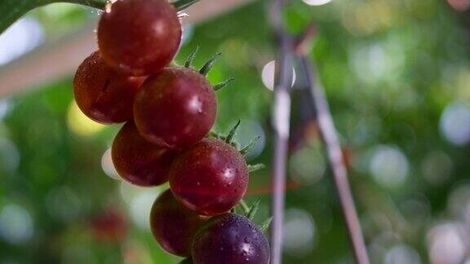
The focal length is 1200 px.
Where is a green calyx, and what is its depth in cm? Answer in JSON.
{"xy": [206, 68], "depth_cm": 39.5}
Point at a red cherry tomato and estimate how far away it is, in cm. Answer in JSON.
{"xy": [175, 107], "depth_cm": 38.2}
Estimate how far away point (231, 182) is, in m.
0.392
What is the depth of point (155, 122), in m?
0.379
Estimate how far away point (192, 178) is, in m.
0.391
